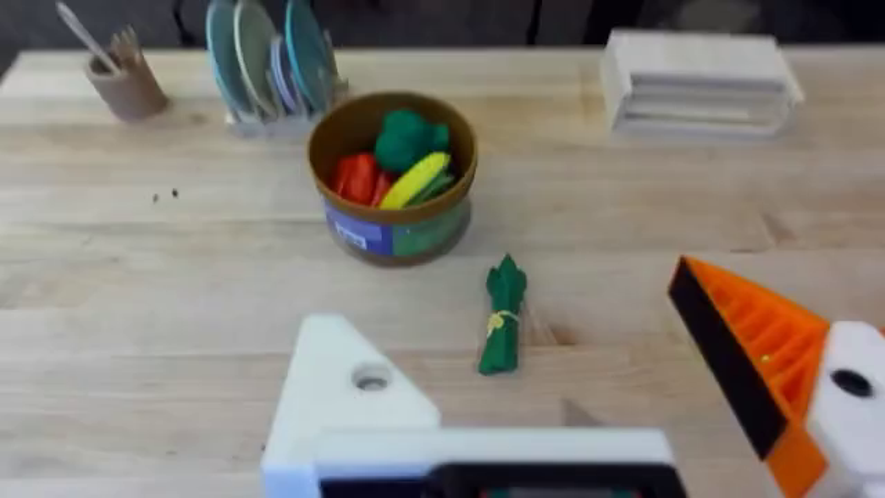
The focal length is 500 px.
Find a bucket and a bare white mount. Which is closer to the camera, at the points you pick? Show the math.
Bucket: at (394, 237), depth ≈ 40.7 cm
Bare white mount: at (708, 83), depth ≈ 53.8 cm
Compare the depths: 40.7 < 53.8
Closer to the camera: bucket
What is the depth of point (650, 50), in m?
0.558
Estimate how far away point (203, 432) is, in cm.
38.2
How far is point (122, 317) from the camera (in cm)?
43.2
